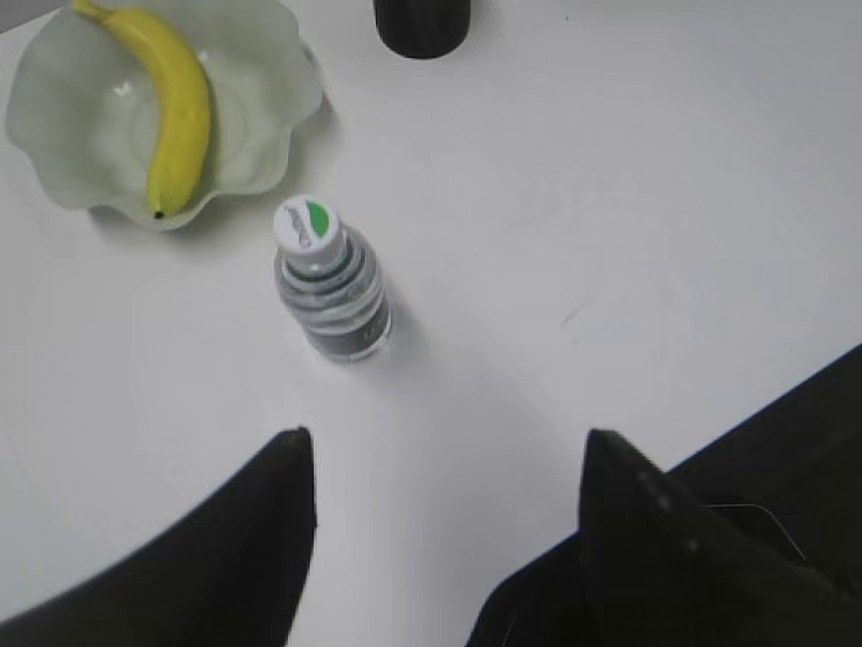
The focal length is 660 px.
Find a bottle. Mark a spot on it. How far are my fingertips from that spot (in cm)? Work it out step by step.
Where the fingertips would meet: pixel (446, 494), depth ≈ 12.0 cm
Bottle: pixel (327, 268), depth ≈ 32.7 cm
Forward = object depth − fingertip depth = 32.7 − 12.0 = 20.7 cm
Right of the fingertips ≈ -5.4 cm
Down from the fingertips ≈ -5.0 cm
Straight-line distance = √(forward² + right² + down²) = √(20.7² + (-5.4)² + (-5.0)²) = 22.0 cm
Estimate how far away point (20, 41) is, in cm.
54.1
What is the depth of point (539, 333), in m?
0.466
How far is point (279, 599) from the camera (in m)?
0.099
